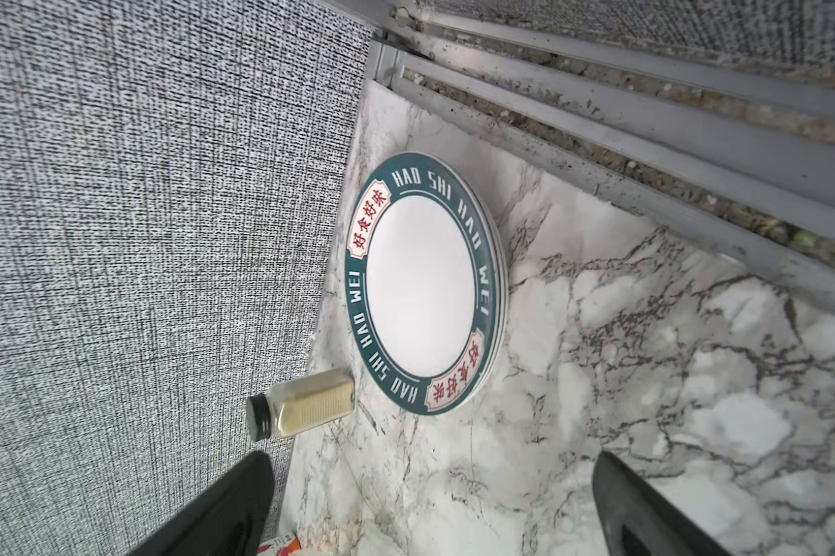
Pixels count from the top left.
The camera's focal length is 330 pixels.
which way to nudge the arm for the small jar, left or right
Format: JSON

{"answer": "left"}

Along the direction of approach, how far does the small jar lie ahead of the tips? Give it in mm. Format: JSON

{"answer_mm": 195}

